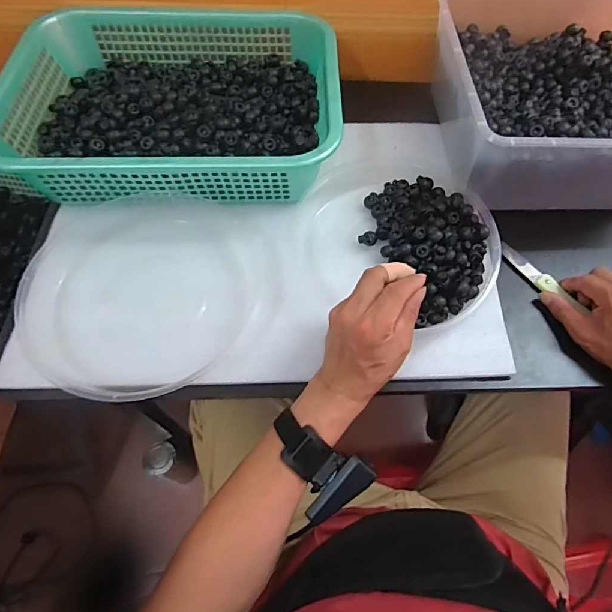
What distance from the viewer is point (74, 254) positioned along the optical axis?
51.9 cm

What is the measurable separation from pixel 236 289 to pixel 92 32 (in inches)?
16.97

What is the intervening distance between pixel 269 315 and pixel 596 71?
1.693 feet

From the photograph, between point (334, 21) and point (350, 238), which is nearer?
point (350, 238)

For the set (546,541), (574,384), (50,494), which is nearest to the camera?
(574,384)

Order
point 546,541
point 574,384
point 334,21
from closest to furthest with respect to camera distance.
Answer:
point 574,384, point 546,541, point 334,21

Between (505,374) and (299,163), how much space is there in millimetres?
313

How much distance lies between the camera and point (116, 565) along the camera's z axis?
1.18m

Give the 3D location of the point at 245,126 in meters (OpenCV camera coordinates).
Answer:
(-0.072, -0.222, 0.541)

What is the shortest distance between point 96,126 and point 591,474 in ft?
4.29

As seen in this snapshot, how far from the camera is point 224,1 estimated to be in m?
0.58

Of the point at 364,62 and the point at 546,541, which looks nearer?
the point at 546,541

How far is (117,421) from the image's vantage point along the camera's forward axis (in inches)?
47.18

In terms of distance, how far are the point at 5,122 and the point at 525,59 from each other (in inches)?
25.41

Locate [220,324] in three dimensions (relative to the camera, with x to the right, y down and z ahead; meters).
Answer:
(-0.090, 0.017, 0.498)

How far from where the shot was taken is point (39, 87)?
22.81 inches

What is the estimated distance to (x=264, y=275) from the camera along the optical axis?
20.45 inches

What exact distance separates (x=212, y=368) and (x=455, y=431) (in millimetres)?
366

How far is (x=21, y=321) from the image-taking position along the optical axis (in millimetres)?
470

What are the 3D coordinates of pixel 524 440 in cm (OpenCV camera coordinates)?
(28.7, 17.3, 57.1)

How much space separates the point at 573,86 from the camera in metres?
0.52

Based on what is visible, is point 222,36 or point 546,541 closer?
point 546,541

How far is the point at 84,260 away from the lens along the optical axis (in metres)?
0.52
